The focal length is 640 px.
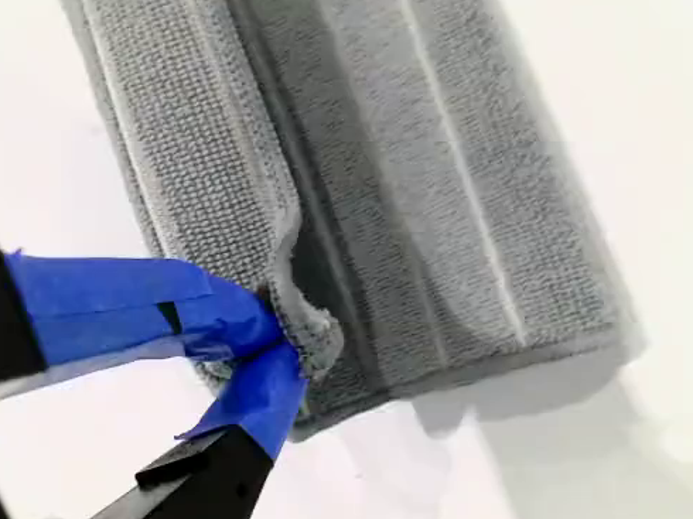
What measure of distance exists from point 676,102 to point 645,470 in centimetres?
10.0

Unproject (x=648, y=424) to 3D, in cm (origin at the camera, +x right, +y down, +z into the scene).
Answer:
(8.4, 4.6, 17.8)

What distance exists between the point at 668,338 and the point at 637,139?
54mm

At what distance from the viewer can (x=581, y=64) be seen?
6.78 inches

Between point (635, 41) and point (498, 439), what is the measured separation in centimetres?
11.8

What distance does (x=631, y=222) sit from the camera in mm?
172

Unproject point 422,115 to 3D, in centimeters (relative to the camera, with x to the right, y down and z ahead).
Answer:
(2.2, -4.2, 18.6)

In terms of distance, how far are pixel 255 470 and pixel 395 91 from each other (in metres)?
0.120

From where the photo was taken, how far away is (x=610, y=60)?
0.168 m

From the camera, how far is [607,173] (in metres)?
0.173

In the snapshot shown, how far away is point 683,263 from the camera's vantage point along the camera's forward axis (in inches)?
6.54

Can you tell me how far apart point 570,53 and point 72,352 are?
0.148 metres

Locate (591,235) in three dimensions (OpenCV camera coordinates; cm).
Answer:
(6.9, -0.7, 17.9)

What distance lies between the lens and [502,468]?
19.7 cm

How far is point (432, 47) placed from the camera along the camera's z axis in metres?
0.186

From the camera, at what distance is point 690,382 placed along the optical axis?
170 mm

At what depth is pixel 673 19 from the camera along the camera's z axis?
158 millimetres
